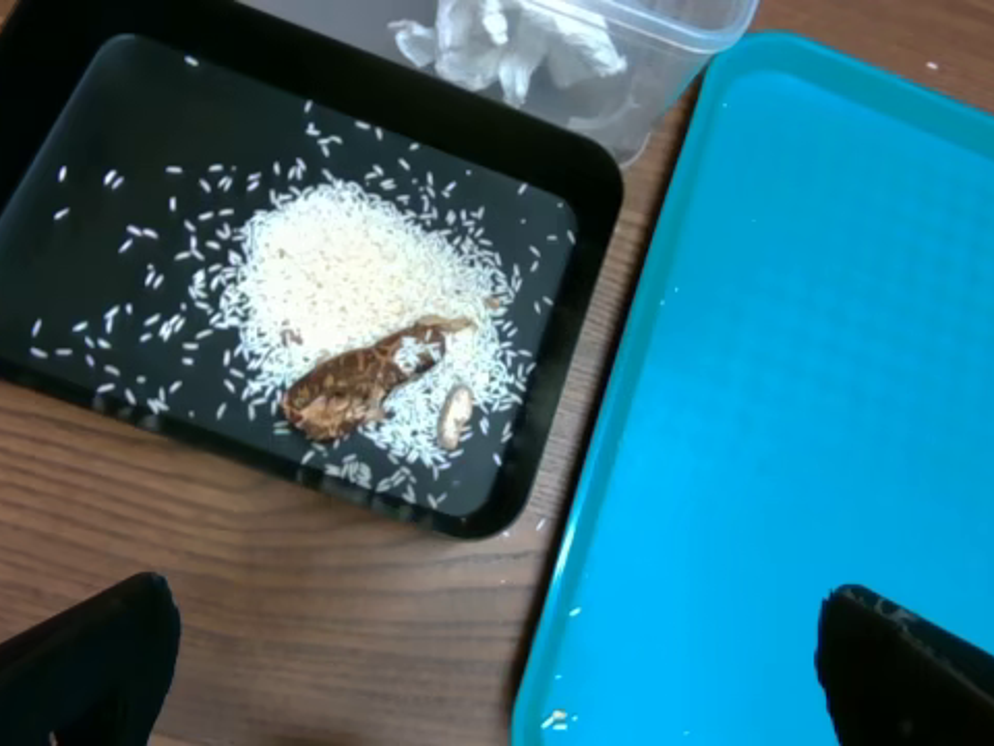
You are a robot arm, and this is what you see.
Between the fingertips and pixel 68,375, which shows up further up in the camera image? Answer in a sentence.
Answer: Pixel 68,375 is further up in the camera image.
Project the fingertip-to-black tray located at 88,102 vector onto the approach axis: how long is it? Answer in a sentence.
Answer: Projected onto the approach axis, the distance from the fingertips to the black tray located at 88,102 comes to 263 millimetres.
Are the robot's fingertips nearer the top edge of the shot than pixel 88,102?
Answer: No.
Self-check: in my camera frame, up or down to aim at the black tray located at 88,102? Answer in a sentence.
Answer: In the gripper's camera frame, the direction toward the black tray located at 88,102 is up.
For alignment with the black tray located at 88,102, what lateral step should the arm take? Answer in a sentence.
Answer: The lateral move that lines the hand up with the black tray located at 88,102 is 193 millimetres to the left.
